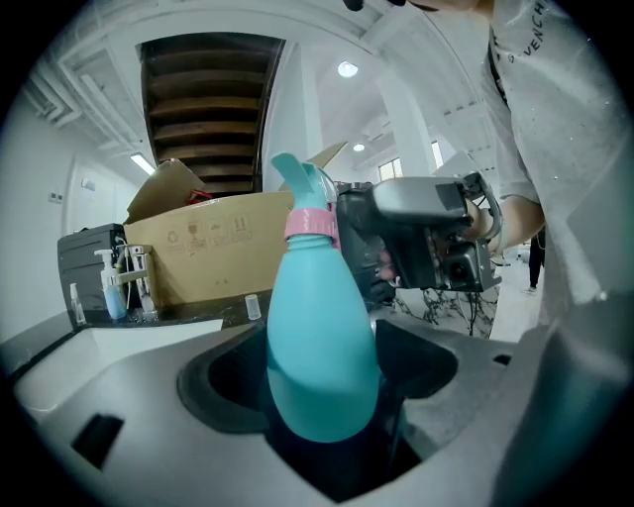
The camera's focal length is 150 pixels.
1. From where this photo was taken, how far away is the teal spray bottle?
6.1 centimeters.
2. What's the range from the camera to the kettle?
I can't spot any kettle.
